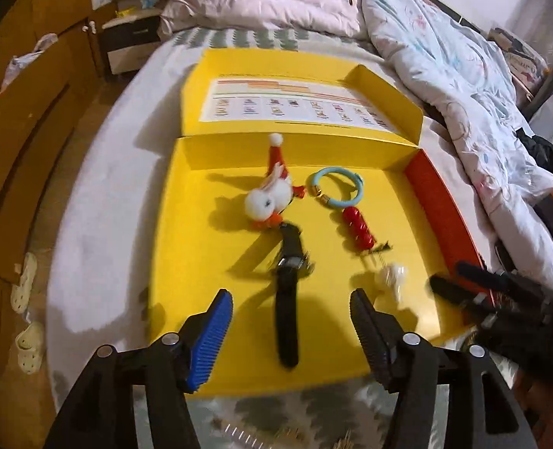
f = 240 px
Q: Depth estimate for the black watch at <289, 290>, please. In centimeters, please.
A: Approximately 19.3 centimetres.
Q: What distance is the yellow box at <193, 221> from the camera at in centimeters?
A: Approximately 25.0 centimetres.
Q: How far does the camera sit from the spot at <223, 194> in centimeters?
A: Approximately 27.1 centimetres.
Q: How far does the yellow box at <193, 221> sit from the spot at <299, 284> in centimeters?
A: Approximately 13.0 centimetres.
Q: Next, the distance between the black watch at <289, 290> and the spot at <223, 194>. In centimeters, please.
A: Approximately 13.9 centimetres.
